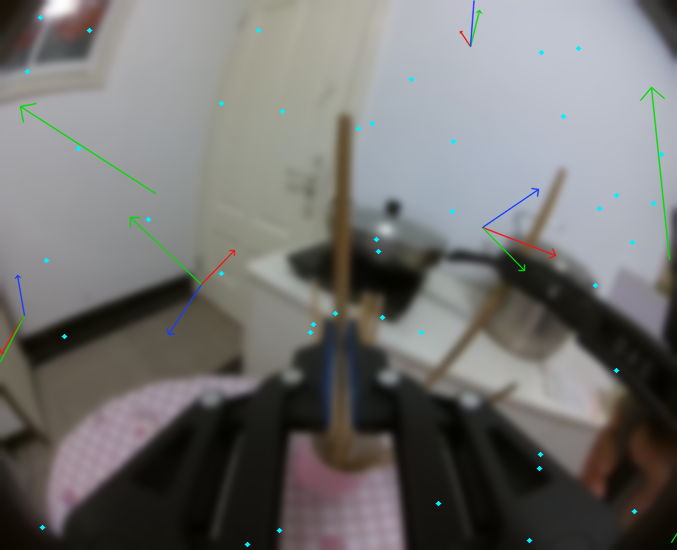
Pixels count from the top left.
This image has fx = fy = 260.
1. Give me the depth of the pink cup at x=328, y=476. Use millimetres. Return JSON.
{"value_mm": 181}
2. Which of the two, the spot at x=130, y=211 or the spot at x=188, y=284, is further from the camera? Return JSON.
{"value": "spot at x=188, y=284"}
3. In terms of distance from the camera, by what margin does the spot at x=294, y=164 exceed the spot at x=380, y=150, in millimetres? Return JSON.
{"value_mm": 180}
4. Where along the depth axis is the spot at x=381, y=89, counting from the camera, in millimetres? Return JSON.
{"value_mm": 780}
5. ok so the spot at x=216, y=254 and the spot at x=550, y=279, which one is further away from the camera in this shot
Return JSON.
{"value": "spot at x=216, y=254"}
